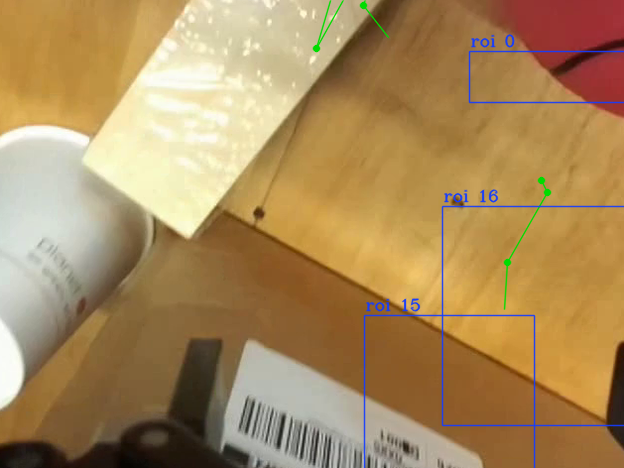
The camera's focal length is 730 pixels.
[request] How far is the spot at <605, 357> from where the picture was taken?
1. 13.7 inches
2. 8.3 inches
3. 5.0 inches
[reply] 1.
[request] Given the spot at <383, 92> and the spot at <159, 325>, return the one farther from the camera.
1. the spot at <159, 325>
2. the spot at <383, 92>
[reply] 2.
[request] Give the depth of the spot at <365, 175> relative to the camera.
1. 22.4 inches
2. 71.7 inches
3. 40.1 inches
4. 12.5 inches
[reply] 4.
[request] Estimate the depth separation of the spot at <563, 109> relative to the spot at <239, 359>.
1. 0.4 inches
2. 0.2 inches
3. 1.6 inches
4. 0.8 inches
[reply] 3.
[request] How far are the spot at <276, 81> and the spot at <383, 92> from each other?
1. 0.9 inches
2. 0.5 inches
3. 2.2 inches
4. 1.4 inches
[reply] 3.
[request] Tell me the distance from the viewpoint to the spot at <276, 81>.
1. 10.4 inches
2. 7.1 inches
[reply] 1.
